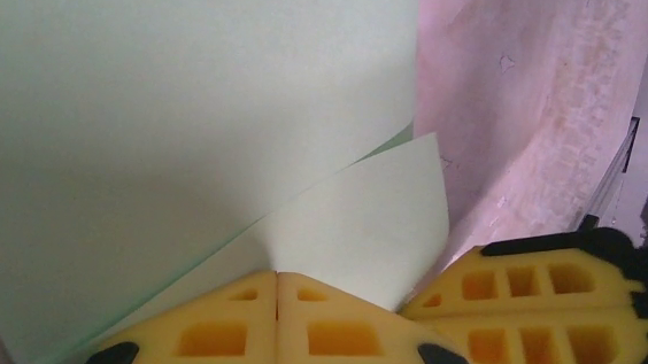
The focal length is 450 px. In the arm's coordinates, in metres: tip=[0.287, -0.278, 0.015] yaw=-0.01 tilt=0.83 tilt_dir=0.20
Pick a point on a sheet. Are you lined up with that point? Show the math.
Sheet: pixel (372, 219)
Where the gripper would land if it went straight down: (269, 292)
Gap right in the image: about 0.036 m
Gap up in the image: about 0.003 m
Image right, in the arm's axes = (cos(yaw), sin(yaw)) = (cos(-0.01), sin(-0.01)) = (1.000, -0.010)
Image up, in the arm's axes = (-sin(yaw), cos(yaw)) = (0.010, 1.000)
Move = gap right * image right + gap up * image up = 0.036 * (1.000, -0.010) + 0.003 * (0.010, 1.000) = (0.036, 0.003) m
New position = tip + move = (0.287, -0.278) + (0.036, 0.003) = (0.323, -0.275) m
Distance to move = sqrt(0.036^2 + 0.003^2) = 0.036 m
Lined up (within 0.02 m)? 0.036 >= 0.02, so no
